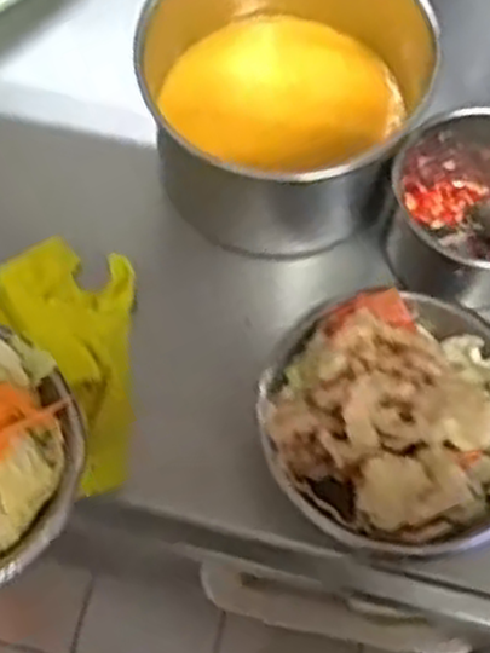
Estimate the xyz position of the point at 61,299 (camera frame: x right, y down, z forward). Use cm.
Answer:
(-13.0, -1.9, 67.1)

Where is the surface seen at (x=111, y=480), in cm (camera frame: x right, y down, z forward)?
(-9.0, 10.4, 64.5)

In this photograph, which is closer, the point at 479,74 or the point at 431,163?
the point at 431,163

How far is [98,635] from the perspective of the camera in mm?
1404

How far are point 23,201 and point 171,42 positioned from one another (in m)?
0.188

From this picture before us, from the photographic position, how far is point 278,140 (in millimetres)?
725

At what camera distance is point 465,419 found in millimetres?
571

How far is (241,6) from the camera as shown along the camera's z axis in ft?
2.306

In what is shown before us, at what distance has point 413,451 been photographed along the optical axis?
0.583m

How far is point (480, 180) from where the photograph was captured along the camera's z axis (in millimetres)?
730

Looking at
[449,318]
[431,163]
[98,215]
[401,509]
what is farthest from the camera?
[98,215]

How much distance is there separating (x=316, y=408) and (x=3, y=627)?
979mm

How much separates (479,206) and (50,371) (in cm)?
34.7

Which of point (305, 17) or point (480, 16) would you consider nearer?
point (305, 17)

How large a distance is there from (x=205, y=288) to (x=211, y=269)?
0.019 m

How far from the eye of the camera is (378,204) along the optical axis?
2.334 feet

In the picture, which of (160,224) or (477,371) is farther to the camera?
(160,224)

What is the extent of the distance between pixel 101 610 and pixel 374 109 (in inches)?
37.57

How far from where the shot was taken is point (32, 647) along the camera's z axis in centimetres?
139.3

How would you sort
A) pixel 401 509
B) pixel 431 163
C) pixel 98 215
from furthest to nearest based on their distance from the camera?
pixel 98 215 > pixel 431 163 > pixel 401 509

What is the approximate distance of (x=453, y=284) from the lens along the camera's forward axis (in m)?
0.703

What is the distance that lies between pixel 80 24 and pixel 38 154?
4.79 inches

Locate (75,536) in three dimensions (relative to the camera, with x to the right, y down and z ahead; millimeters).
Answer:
(-244, 302, 1372)
